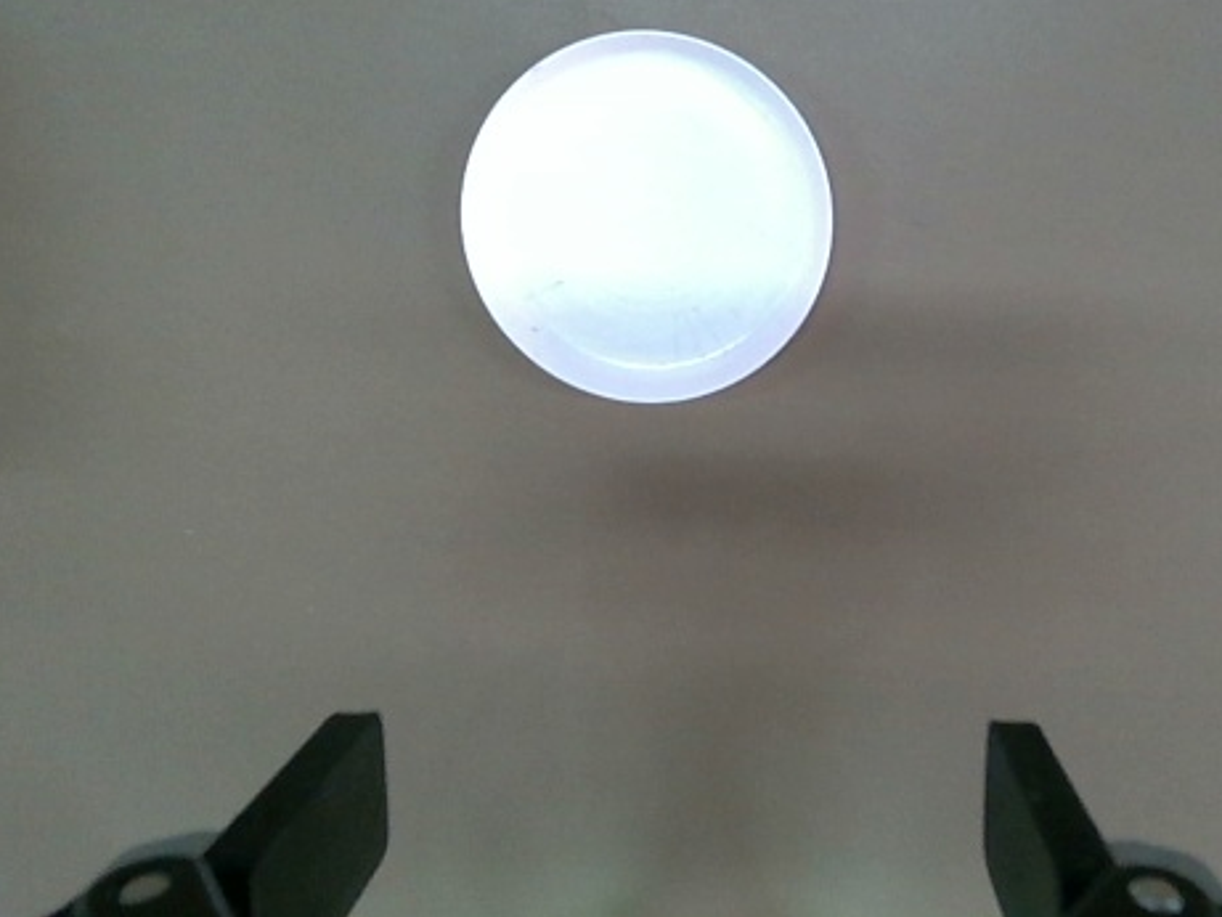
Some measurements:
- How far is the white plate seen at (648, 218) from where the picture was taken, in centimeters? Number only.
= 52.3
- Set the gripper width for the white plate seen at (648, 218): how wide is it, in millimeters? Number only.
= 186
